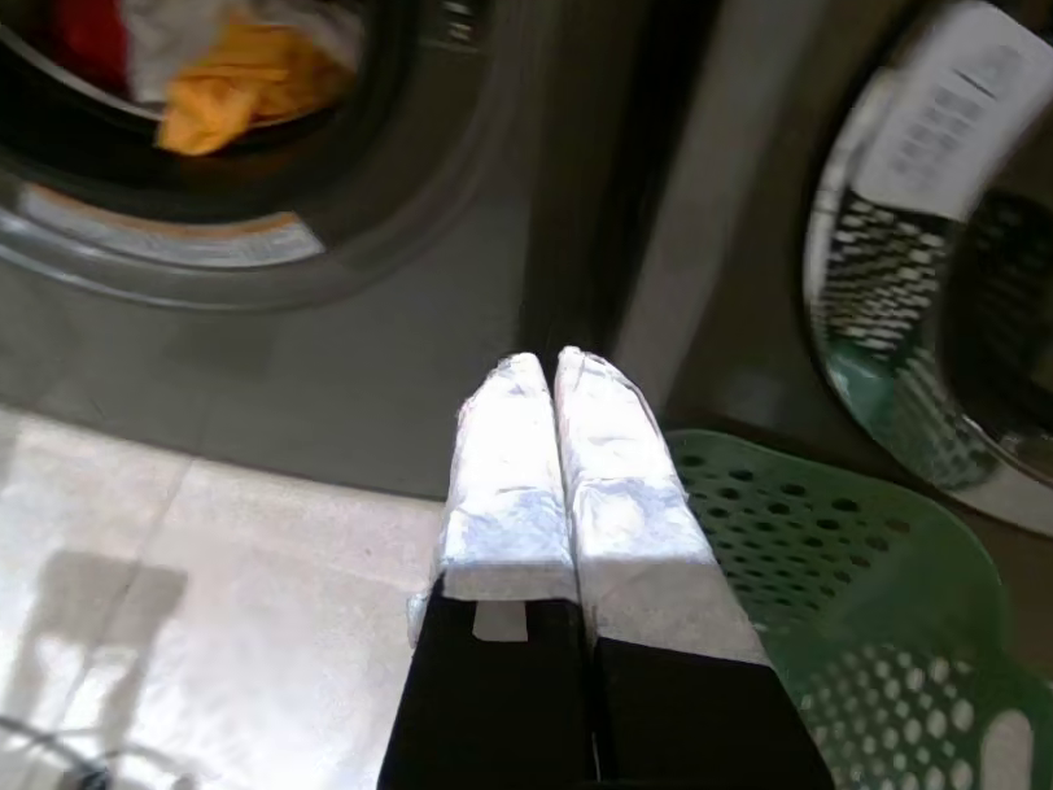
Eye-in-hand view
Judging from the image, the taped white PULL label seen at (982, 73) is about 0.093 m long.
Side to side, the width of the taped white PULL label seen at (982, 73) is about 0.055 m.
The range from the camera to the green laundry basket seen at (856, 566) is 0.666 m.
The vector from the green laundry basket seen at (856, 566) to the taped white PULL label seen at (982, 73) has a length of 0.429 m.
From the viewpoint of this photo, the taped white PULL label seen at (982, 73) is 0.340 m away.
